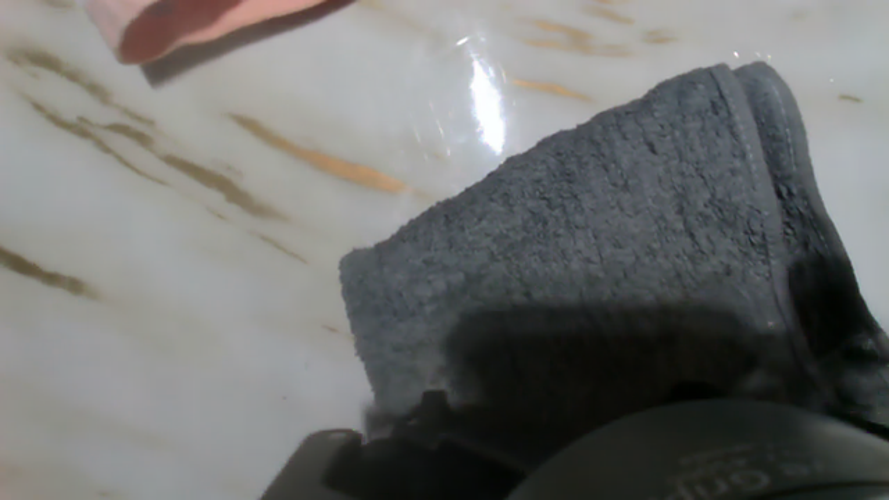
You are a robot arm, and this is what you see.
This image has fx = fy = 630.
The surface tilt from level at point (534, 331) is 43 degrees.
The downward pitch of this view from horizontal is 86 degrees.
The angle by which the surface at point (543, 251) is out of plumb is 82 degrees.
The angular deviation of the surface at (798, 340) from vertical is 61 degrees.
